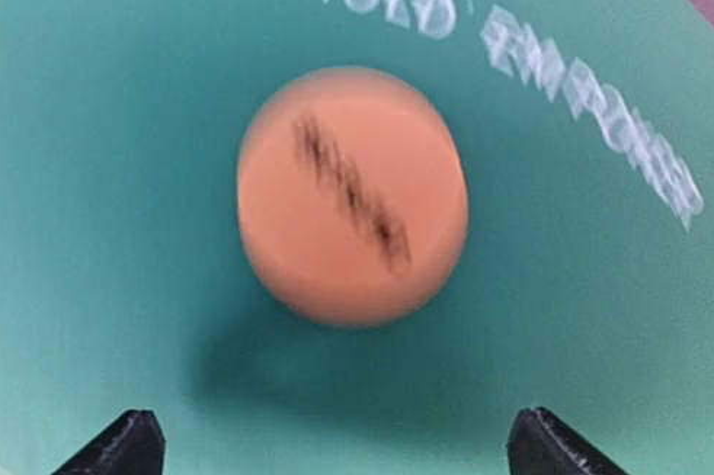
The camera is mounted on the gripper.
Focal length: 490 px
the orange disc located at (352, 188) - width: 0.051m
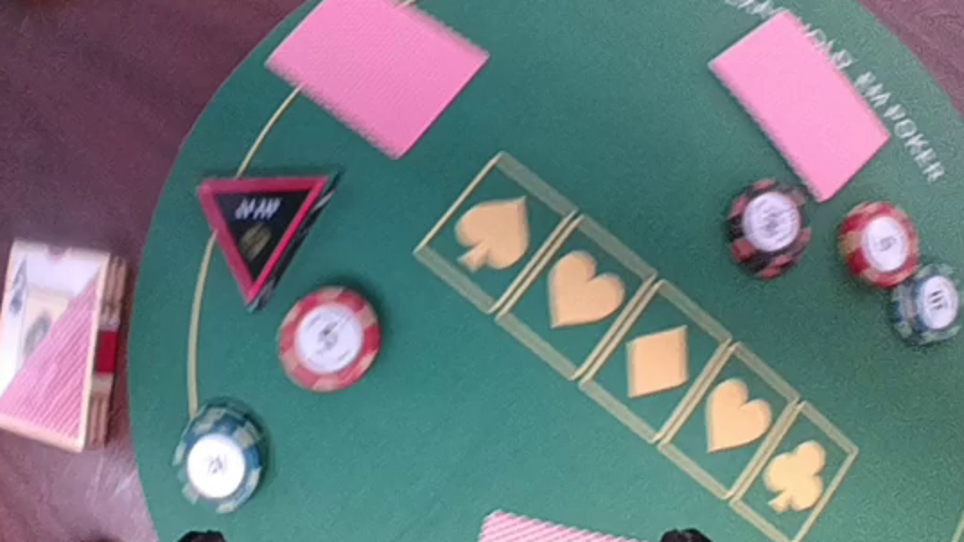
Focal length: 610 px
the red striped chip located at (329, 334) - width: 0.045m
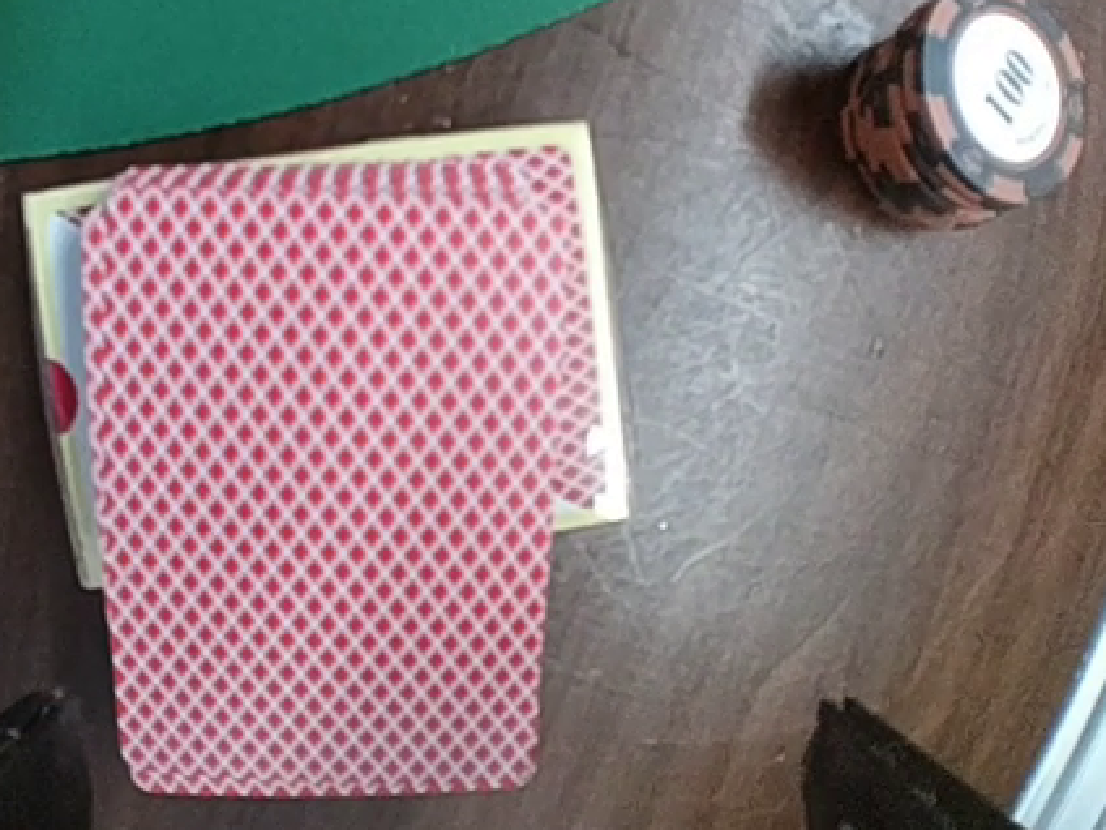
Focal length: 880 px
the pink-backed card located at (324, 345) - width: 0.065m
